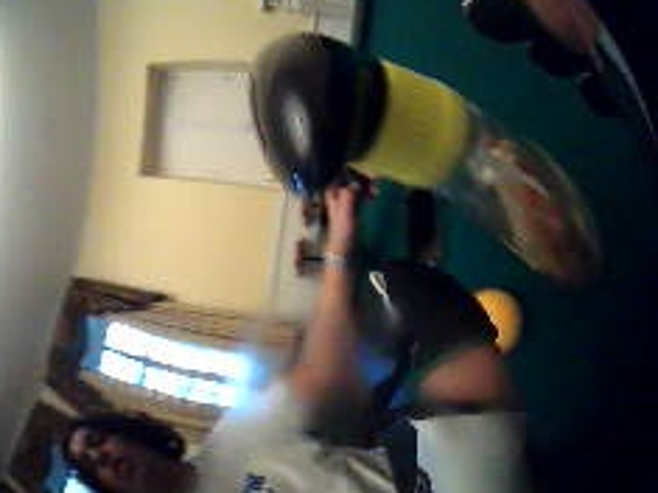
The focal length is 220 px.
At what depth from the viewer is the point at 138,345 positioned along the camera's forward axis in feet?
6.829

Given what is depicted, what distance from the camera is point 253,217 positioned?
231.5 centimetres

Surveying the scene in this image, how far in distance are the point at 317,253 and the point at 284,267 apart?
1.341 feet

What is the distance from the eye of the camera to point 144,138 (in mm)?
1929

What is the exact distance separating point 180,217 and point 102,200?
1.316 metres

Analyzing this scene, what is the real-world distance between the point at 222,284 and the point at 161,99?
2.667 metres

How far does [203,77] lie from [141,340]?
3.678 m

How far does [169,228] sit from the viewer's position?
6.855 ft

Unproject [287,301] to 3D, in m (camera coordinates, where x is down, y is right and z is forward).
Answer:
(0.608, -0.451, 2.325)

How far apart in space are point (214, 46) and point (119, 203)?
2.259 meters

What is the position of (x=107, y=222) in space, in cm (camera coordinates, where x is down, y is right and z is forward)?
(-28.2, -281.0, 187.8)

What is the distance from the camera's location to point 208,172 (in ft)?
7.912

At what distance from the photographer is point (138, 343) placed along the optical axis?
2089 mm

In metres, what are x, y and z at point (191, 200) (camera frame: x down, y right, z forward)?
(-0.536, -1.575, 2.162)

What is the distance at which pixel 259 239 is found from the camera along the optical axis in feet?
7.589

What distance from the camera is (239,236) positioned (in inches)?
89.26

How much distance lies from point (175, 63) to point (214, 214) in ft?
6.432

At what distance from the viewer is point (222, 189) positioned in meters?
2.250
